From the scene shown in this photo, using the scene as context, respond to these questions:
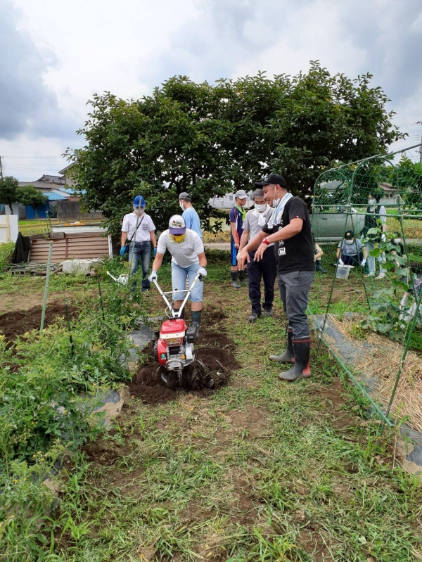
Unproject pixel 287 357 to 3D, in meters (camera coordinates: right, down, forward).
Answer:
(0.79, 0.79, 4.14)

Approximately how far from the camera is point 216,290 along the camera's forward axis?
777 centimetres

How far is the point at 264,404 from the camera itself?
3336mm

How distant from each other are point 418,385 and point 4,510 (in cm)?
299

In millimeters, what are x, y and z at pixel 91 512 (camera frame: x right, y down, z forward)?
(-657, 1267, 2195)

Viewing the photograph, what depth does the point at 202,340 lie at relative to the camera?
485 centimetres

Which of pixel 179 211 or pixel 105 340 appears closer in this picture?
pixel 105 340

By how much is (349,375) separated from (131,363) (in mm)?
2150

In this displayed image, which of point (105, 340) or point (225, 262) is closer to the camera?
point (105, 340)

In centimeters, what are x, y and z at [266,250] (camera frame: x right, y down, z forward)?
(77, -42, 555)

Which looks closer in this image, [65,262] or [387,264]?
[387,264]

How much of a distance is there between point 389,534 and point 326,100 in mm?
8524

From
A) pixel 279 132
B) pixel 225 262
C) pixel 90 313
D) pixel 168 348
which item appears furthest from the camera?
pixel 225 262

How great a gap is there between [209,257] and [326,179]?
171 inches

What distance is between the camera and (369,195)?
5.37 meters

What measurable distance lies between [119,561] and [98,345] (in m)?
1.70

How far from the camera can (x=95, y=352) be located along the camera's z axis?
3.38 metres

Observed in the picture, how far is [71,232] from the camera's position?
11.8 m

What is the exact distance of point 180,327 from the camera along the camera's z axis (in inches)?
137

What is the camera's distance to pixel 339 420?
304 centimetres

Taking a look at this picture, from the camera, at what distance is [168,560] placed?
6.25 ft

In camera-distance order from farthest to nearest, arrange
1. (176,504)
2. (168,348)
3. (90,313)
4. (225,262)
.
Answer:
(225,262), (90,313), (168,348), (176,504)

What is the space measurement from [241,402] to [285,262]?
1.31 metres
